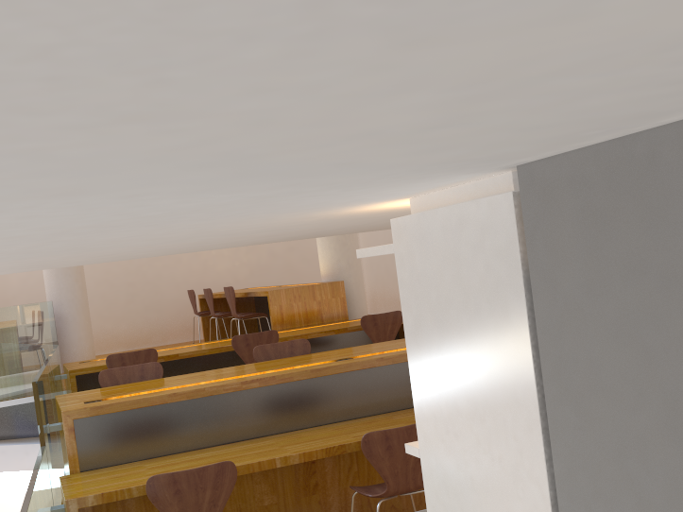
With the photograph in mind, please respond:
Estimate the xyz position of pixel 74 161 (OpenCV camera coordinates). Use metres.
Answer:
(-0.17, -0.06, 0.53)

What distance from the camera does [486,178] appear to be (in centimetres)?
110

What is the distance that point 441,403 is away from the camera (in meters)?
1.24

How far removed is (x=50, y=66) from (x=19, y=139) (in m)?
0.14

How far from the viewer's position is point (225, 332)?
35.2 feet

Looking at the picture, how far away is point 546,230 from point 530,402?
219 mm

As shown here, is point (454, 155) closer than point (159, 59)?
No

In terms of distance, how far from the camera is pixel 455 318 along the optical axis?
1.17 meters

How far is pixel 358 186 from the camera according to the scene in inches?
39.0

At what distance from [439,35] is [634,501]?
675 millimetres

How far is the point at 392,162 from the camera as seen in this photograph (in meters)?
0.79

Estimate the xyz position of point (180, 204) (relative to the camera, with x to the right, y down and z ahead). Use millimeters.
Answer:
(-177, -57, 917)

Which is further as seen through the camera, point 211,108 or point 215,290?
point 215,290

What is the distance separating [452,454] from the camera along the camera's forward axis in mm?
1226

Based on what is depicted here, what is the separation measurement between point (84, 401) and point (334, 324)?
3.59 m

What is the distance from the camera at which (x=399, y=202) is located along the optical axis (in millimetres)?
1388

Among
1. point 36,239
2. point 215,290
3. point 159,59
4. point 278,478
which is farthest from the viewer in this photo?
point 215,290

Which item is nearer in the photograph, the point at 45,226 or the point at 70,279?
the point at 45,226

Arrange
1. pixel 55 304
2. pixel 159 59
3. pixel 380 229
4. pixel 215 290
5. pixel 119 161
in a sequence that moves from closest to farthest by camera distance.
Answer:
1. pixel 159 59
2. pixel 119 161
3. pixel 380 229
4. pixel 55 304
5. pixel 215 290

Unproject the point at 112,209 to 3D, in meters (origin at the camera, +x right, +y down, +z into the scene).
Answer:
(-0.24, -0.05, 0.87)

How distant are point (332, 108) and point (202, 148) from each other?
0.39 ft

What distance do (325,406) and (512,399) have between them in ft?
11.6

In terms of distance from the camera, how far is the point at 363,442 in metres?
3.74
